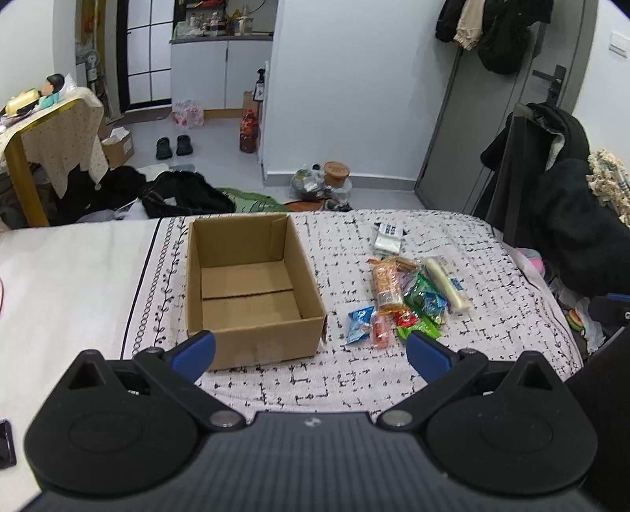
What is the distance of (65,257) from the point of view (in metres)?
0.440

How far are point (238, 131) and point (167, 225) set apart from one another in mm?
1817

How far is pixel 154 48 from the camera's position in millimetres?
2008

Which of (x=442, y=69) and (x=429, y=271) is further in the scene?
(x=442, y=69)

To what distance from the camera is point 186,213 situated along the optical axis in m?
1.028

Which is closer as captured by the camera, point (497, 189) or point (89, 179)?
point (497, 189)

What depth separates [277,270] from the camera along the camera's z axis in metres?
0.488

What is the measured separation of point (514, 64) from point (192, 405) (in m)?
1.411

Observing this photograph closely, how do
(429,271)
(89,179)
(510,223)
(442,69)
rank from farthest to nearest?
1. (442,69)
2. (89,179)
3. (510,223)
4. (429,271)

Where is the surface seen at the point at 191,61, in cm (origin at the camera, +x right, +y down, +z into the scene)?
(-100.1, -168.5, 186.6)

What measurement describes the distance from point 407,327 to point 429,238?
23.8 cm

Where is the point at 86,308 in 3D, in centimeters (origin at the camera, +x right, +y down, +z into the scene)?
(-37.5, 7.7, 37.8)

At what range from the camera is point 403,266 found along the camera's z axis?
0.495 m

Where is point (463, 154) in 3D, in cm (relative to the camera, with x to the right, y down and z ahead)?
(77.8, -55.5, 128.3)

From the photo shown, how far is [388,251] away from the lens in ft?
1.786

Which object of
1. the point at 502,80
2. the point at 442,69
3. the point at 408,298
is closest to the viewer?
the point at 408,298

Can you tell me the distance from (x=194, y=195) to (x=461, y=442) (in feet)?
4.038

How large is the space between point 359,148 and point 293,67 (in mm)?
581

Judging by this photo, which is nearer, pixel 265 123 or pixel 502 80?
pixel 502 80

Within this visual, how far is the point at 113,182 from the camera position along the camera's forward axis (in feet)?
3.853

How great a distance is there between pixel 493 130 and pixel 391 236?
3.290ft

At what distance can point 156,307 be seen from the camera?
40.8cm

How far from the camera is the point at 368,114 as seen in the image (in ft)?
4.544
